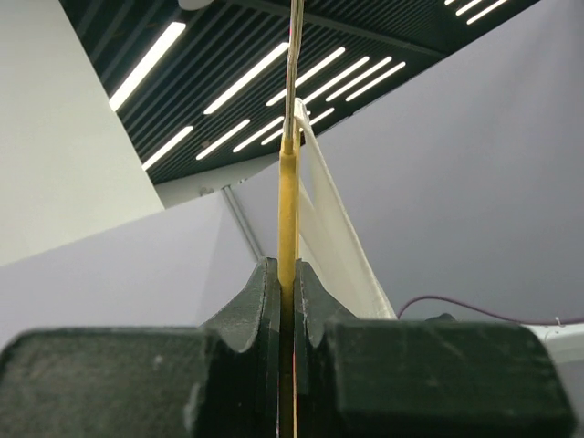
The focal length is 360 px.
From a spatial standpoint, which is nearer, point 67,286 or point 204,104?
point 67,286

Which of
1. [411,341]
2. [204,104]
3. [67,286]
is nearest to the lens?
[411,341]

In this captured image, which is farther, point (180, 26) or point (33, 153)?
point (180, 26)

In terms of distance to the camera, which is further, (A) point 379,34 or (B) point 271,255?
(A) point 379,34

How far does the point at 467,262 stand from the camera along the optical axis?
2.657 ft

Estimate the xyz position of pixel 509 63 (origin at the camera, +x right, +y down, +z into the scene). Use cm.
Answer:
(42.1, -30.6, 68.7)

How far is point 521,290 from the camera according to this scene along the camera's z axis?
29.70 inches

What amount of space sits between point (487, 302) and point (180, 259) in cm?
77.9

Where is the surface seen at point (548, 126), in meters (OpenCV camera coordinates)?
(0.485, -0.179, 0.671)

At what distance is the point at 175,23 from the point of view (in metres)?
2.121

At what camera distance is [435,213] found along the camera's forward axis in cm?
83.1

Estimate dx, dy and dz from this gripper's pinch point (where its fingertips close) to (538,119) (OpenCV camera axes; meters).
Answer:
(0.475, -0.212, 0.529)

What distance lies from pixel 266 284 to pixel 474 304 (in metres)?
0.846

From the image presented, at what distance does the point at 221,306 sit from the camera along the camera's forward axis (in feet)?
3.433

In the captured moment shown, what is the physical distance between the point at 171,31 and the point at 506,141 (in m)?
2.107

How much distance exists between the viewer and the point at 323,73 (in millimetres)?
4070

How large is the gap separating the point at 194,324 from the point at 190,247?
0.715 feet

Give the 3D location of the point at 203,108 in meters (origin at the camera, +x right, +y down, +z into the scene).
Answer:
(-0.873, -1.097, 3.476)

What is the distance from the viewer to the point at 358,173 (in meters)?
0.931

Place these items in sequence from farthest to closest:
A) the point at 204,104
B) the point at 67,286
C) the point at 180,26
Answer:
the point at 204,104 > the point at 180,26 > the point at 67,286

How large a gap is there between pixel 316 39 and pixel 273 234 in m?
2.735

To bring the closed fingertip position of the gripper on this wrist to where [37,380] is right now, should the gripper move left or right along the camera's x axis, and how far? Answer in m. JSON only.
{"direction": "left", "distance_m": 0.019}

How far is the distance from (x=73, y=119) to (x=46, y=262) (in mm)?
503

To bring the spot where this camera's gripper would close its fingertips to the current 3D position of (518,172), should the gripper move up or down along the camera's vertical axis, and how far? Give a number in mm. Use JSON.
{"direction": "up", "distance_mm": 117}

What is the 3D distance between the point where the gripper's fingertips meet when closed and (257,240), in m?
1.080

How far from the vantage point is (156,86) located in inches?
109.83

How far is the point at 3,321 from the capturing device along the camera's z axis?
631 mm
